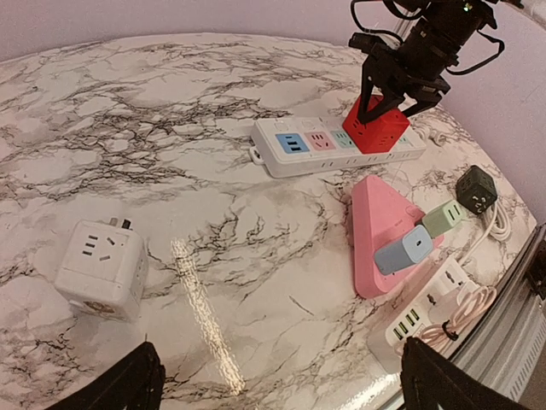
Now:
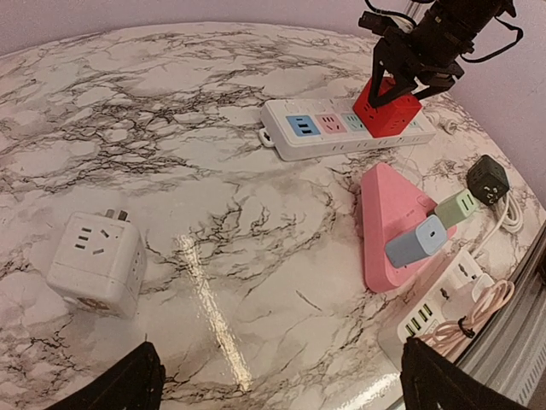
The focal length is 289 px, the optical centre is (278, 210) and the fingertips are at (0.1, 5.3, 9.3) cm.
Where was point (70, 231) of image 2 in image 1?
[77, 239]
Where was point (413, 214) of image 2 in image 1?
[401, 224]
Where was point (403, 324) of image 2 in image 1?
[391, 328]
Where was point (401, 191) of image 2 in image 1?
[390, 202]
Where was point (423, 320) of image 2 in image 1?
[410, 324]
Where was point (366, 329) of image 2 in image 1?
[356, 333]
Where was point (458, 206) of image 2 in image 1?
[444, 216]
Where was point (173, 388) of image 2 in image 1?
[174, 387]
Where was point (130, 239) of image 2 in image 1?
[135, 247]
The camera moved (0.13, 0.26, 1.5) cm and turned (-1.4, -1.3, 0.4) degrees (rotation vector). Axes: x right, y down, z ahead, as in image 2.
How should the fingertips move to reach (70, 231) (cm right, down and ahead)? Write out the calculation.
In image 1: (77, 239)
Lens distortion: too large to triangulate
Depth by eye ~ 16.0 cm
Right of the camera ~ -14.1 cm
Down from the camera ~ 1.4 cm
Offset = (right, down, depth) - fingertips = (-14.1, 1.4, 16.0) - (0.1, 5.3, 9.3) = (-14.2, -3.9, 6.7) cm
If I closed now, would that point be between the fingertips? no
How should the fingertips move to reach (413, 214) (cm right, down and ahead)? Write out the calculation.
In image 1: (401, 224)
Lens distortion: small
With the camera's turn undone = (401, 224) rotated by (1.4, 1.3, -0.4) degrees = (409, 216)
Disparity in x = 409 - 413 = -4 px, too small to triangulate
Depth by eye ~ 28.2 cm
Right of the camera ~ 14.2 cm
Down from the camera ~ 0.4 cm
Offset = (right, down, depth) - fingertips = (14.2, 0.4, 28.2) - (0.1, 5.3, 9.3) = (14.1, -4.9, 18.9) cm
If I closed now, would that point be between the fingertips? no
